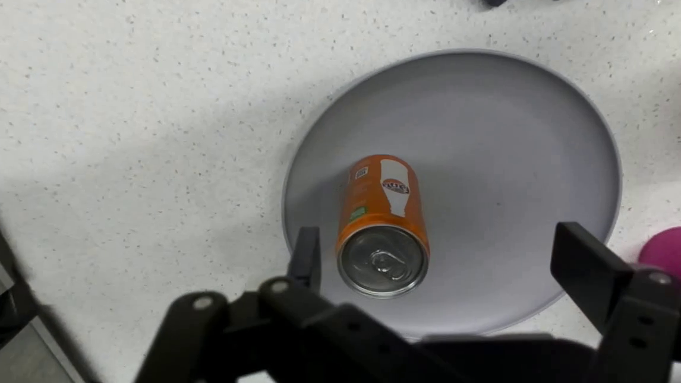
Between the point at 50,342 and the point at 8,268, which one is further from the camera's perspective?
the point at 50,342

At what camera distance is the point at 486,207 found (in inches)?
13.82

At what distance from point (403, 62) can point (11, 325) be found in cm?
40.5

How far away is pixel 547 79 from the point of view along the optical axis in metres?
0.294

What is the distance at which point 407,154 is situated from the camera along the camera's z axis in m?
0.334

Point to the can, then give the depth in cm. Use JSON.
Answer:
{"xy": [381, 192], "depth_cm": 27.3}

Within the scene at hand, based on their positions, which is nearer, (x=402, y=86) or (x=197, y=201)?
(x=402, y=86)

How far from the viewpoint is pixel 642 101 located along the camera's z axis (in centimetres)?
30.8

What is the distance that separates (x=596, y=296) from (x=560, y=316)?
0.320 m

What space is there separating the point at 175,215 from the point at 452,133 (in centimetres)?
23.7

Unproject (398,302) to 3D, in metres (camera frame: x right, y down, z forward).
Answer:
(0.054, 0.104, 0.402)

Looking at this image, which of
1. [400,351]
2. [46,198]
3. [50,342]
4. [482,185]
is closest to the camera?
[400,351]

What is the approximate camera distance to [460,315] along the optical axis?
0.405 metres

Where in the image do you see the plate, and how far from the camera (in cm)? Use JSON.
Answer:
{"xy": [506, 161], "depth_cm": 33.2}

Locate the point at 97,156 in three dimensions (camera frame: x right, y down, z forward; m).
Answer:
(-0.191, -0.028, 0.348)

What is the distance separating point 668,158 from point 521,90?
13.6cm

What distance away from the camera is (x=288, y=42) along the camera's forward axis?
0.986 ft

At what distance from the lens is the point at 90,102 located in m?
0.327

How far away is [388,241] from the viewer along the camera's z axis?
248 millimetres
